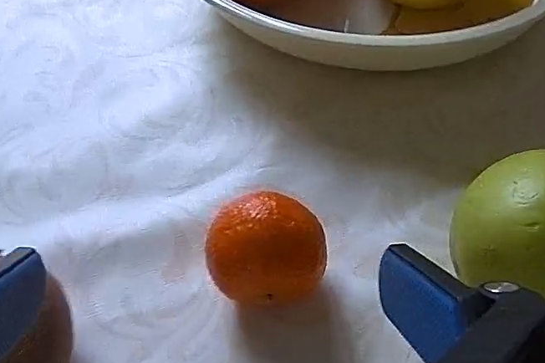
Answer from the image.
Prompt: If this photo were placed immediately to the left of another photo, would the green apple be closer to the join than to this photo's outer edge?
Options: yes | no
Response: yes

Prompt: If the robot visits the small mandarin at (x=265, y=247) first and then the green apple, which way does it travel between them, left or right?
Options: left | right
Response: right

